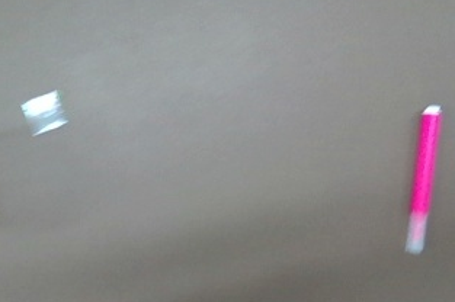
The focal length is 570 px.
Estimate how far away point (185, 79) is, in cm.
48.5
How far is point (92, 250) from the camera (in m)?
0.495
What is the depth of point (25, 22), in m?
0.468
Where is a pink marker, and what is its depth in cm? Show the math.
Pixel: (431, 121)
Edge pixels: (415, 253), (432, 105)
Size in pixels = sqrt((432 - 415)**2 + (253 - 105)**2) = 149 px
True size ~ 13.6 cm
Distance = focal length * true size / size in pixels = 570 * 13.6 / 149 = 52.0 cm
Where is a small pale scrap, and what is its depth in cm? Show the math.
Pixel: (42, 112)
Edge pixels: (27, 119), (63, 107)
Size in pixels = sqrt((63 - 27)**2 + (119 - 107)**2) = 38 px
True size ~ 3.2 cm
Distance = focal length * true size / size in pixels = 570 * 3.2 / 38 = 48.0 cm
